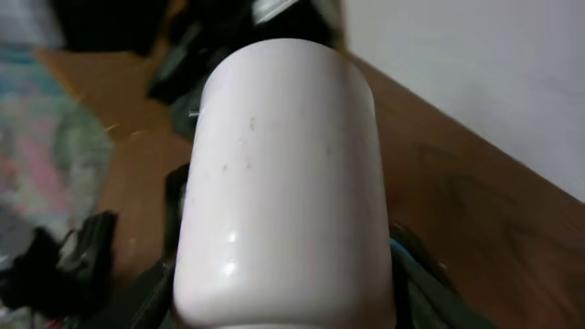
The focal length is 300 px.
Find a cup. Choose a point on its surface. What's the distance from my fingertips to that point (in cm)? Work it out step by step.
Where the fingertips would meet: at (289, 271), depth ≈ 9.5 cm
Cup: at (284, 184), depth ≈ 7.4 cm
Forward = object depth − fingertip depth = 7.4 − 9.5 = -2.1 cm
Right of the fingertips ≈ -0.1 cm
Down from the fingertips ≈ -3.0 cm
Total distance = √(forward² + right² + down²) = √((-2.1)² + (-0.1)² + (-3.0)²) = 3.7 cm
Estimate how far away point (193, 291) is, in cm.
7.1
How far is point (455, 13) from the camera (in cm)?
51.9
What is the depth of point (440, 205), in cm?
47.6
